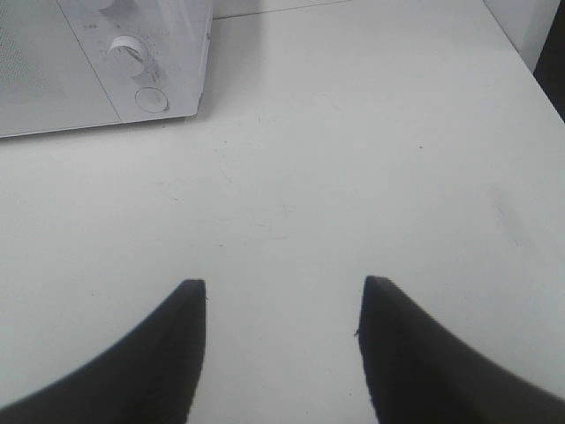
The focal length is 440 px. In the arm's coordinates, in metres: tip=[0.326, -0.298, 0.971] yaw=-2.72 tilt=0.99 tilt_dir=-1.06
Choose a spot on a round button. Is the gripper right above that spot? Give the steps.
Round button: pixel (152, 101)
Spot straight below the gripper: below the picture
Gap right in the picture ≈ -0.172 m
Gap up in the picture ≈ 0.339 m
Picture right, in the arm's axes = (cos(yaw), sin(yaw)) = (cos(-2.72), sin(-2.72)) = (-0.912, -0.409)
Picture up, in the arm's axes = (-sin(yaw), cos(yaw)) = (0.409, -0.912)
Move = gap right × picture right + gap up × picture up = -0.172 × (-0.912, -0.409) + 0.339 × (0.409, -0.912) = (0.296, -0.239) m
New position = tip + move = (0.326, -0.298) + (0.296, -0.239) = (0.622, -0.537) m
Distance to move = √(0.296² + (-0.239)²) = 0.380 m
Lined up (within 0.02 m)? 0.380 ≥ 0.02, so no
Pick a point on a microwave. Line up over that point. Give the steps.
Microwave: pixel (85, 62)
Spot straight below the gripper: below the picture
Gap right in the picture ≈ -0.224 m
Gap up in the picture ≈ 0.342 m
Picture right, in the arm's axes = (cos(yaw), sin(yaw)) = (cos(-2.72), sin(-2.72)) = (-0.912, -0.409)
Picture up, in the arm's axes = (-sin(yaw), cos(yaw)) = (0.409, -0.912)
Move = gap right × picture right + gap up × picture up = -0.224 × (-0.912, -0.409) + 0.342 × (0.409, -0.912) = (0.344, -0.220) m
New position = tip + move = (0.326, -0.298) + (0.344, -0.220) = (0.670, -0.518) m
Distance to move = √(0.344² + (-0.220)²) = 0.408 m
Lined up before moving (within 0.02 m)? 0.408 ≥ 0.02, so no
